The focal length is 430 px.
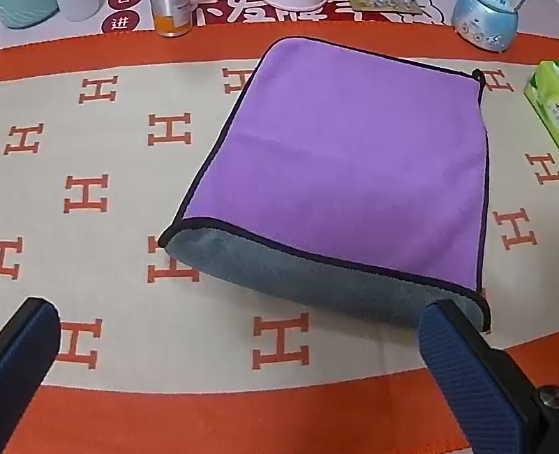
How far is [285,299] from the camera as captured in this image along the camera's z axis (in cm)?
36.5

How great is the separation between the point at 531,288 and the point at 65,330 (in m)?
0.443

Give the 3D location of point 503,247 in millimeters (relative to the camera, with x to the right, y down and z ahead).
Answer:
(232, 26, 402)

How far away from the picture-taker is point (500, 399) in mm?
76

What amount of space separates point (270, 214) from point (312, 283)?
0.081m

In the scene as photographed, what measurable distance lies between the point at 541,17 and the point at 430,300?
638 mm

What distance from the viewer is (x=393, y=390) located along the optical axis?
333 millimetres

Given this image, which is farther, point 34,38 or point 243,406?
point 34,38

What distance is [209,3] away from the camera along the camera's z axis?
1.824 feet

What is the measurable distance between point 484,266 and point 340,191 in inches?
6.46

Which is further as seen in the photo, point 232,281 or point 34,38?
point 34,38

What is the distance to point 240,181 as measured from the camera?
1.345 feet

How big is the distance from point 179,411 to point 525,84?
59.4 cm

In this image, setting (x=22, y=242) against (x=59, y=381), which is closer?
(x=59, y=381)

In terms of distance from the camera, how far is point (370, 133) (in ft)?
1.471

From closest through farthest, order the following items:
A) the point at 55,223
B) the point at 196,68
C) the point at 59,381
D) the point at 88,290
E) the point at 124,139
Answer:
the point at 59,381 < the point at 88,290 < the point at 55,223 < the point at 124,139 < the point at 196,68

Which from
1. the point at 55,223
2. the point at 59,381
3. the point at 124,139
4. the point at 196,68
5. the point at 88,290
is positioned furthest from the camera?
the point at 196,68

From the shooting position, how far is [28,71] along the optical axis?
47.4 centimetres

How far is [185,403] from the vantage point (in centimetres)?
31.7

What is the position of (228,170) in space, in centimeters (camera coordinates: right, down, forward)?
(-4.9, -5.5, 41.5)

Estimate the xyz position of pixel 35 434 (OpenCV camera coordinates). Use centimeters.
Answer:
(-19.6, 18.0, 28.7)

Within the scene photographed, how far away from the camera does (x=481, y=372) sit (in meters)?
0.086

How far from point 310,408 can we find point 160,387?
12.1 cm
